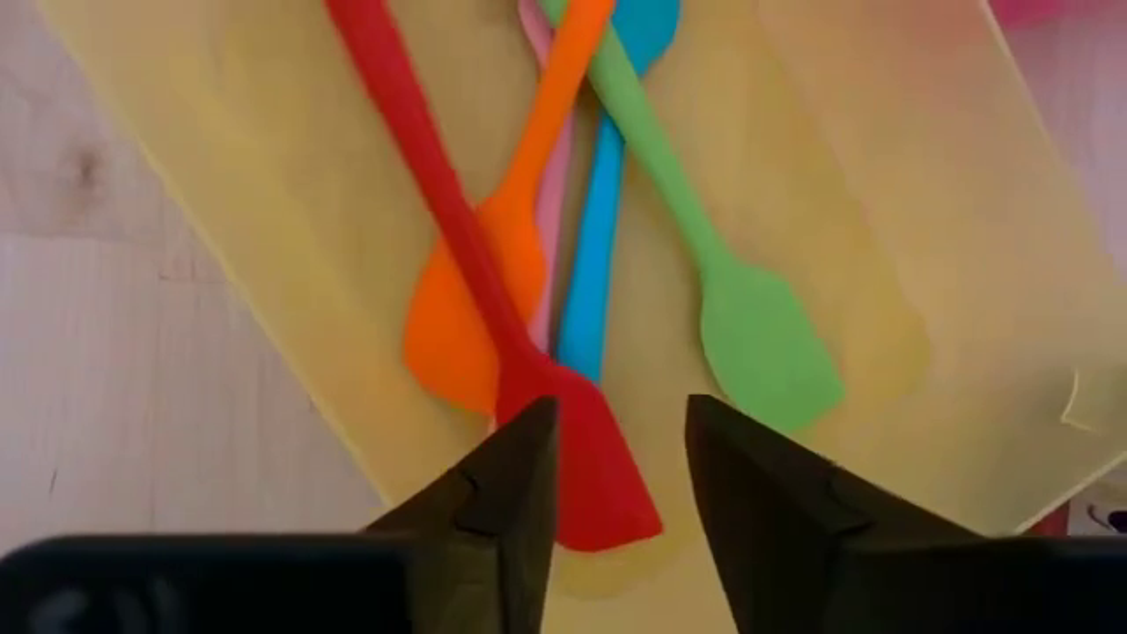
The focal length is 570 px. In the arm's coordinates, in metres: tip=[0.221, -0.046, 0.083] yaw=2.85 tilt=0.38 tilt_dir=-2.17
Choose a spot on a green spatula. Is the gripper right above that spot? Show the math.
Green spatula: at (715, 261)
Going straight down, the gripper lands at: (577, 382)
Offset right in the picture ≈ 0.051 m
Offset up in the picture ≈ 0.039 m
Picture right, in the arm's axes = (cos(yaw), sin(yaw)) = (cos(2.85), sin(2.85)) = (-0.958, 0.287)
Picture up, in the arm's axes = (-sin(yaw), cos(yaw)) = (-0.287, -0.958)
Move = offset right · picture right + offset up · picture up = 0.051 · (-0.958, 0.287) + 0.039 · (-0.287, -0.958) = (-0.060, -0.023) m
New position = tip + move = (0.221, -0.046) + (-0.060, -0.023) = (0.161, -0.069) m
Length of the move = √((-0.060)² + (-0.023)²) = 0.064 m
Lined up (within 0.02 m)? 0.064 ≥ 0.02, so no
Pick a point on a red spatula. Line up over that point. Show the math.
Red spatula: at (462, 233)
Going straight down, the gripper lands at: (577, 382)
Offset right in the picture ≈ -0.035 m
Offset up in the picture ≈ 0.046 m
Picture right, in the arm's axes = (cos(yaw), sin(yaw)) = (cos(2.85), sin(2.85)) = (-0.958, 0.287)
Picture up, in the arm's axes = (-sin(yaw), cos(yaw)) = (-0.287, -0.958)
Move = offset right · picture right + offset up · picture up = -0.035 · (-0.958, 0.287) + 0.046 · (-0.287, -0.958) = (0.020, -0.054) m
New position = tip + move = (0.221, -0.046) + (0.020, -0.054) = (0.241, -0.100) m
Length of the move = √(0.020² + (-0.054)²) = 0.058 m
Lined up to begin with (within 0.02 m)? 0.058 ≥ 0.02, so no
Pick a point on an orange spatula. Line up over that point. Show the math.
Orange spatula: at (502, 238)
Going straight down, the gripper lands at: (577, 382)
Offset right in the picture ≈ -0.023 m
Offset up in the picture ≈ 0.044 m
Picture right, in the arm's axes = (cos(yaw), sin(yaw)) = (cos(2.85), sin(2.85)) = (-0.958, 0.287)
Picture up, in the arm's axes = (-sin(yaw), cos(yaw)) = (-0.287, -0.958)
Move = offset right · picture right + offset up · picture up = -0.023 · (-0.958, 0.287) + 0.044 · (-0.287, -0.958) = (0.009, -0.049) m
New position = tip + move = (0.221, -0.046) + (0.009, -0.049) = (0.230, -0.095) m
Length of the move = √(0.009² + (-0.049)²) = 0.050 m
Lined up to begin with (within 0.02 m)? 0.050 ≥ 0.02, so no
